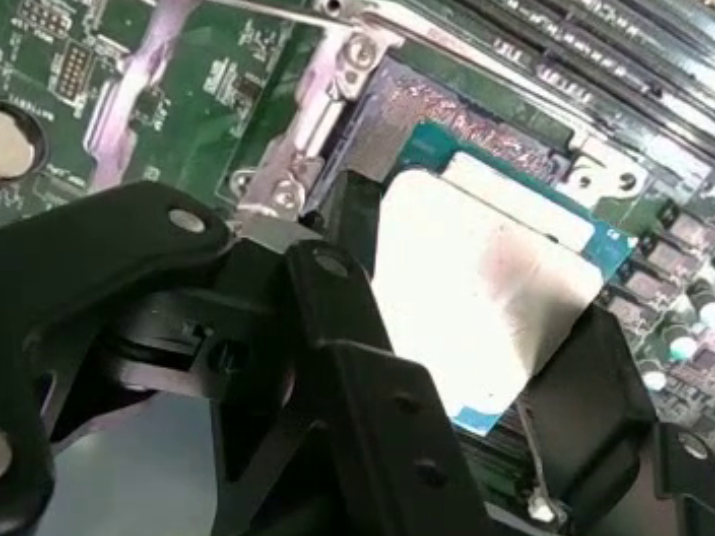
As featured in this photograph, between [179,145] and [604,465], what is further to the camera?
[179,145]

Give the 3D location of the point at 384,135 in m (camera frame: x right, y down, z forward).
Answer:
(0.008, -0.036, 0.226)

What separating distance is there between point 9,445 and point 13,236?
0.108ft

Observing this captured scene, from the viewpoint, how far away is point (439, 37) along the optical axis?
21.4cm

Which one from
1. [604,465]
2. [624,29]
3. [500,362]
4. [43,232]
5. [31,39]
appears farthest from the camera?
[31,39]

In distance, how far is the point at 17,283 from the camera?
3.41 inches

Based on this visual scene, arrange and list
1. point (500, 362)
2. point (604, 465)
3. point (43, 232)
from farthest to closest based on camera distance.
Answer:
point (500, 362)
point (604, 465)
point (43, 232)

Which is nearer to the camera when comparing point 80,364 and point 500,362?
point 80,364

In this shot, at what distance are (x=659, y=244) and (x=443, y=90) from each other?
0.076 meters

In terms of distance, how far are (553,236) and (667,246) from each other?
9.8cm

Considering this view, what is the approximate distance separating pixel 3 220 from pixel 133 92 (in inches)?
4.19

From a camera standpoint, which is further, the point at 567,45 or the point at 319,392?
the point at 567,45

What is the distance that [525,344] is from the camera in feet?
0.510

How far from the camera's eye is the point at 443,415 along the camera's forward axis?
0.090m

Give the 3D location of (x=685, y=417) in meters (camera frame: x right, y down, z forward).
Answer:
(0.111, 0.050, 0.262)

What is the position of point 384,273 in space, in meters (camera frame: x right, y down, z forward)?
(0.005, 0.001, 0.149)

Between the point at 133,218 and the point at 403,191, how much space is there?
52 millimetres

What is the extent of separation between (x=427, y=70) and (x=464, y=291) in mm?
89

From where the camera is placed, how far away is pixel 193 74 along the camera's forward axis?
0.747 ft

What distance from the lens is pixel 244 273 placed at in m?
0.116

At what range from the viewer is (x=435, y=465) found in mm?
81

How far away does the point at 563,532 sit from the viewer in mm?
124

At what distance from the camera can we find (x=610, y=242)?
14.6cm
